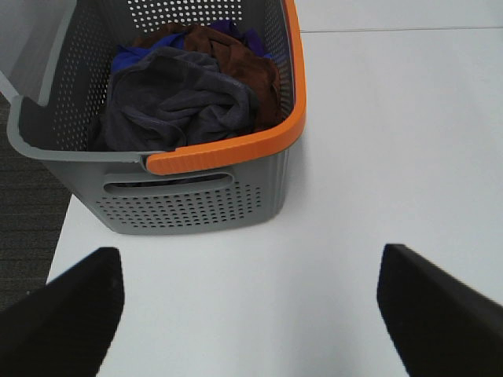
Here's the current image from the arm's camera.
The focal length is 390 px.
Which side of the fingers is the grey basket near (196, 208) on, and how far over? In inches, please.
Looks like 2.0 in to the left.

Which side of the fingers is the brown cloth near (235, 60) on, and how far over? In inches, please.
Looks like 0.5 in to the left.

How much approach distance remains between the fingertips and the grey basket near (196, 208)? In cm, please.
The grey basket near (196, 208): 25.9 cm.

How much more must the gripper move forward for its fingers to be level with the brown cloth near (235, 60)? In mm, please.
435 mm more.

